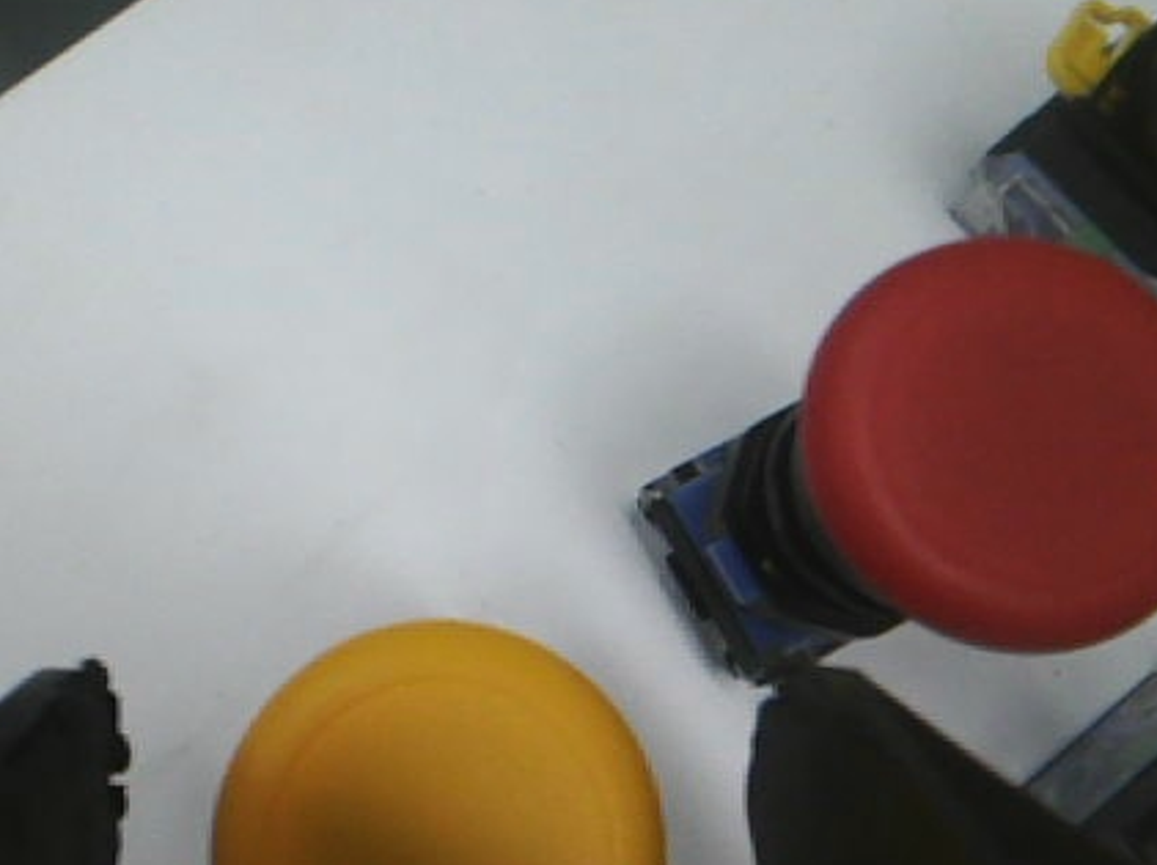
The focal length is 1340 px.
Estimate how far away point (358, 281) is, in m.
0.20
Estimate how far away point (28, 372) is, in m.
0.20
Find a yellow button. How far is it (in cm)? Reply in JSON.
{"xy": [441, 830], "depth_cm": 11.1}
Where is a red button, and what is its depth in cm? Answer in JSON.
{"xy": [1015, 427], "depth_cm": 12.1}
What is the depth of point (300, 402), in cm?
19.6
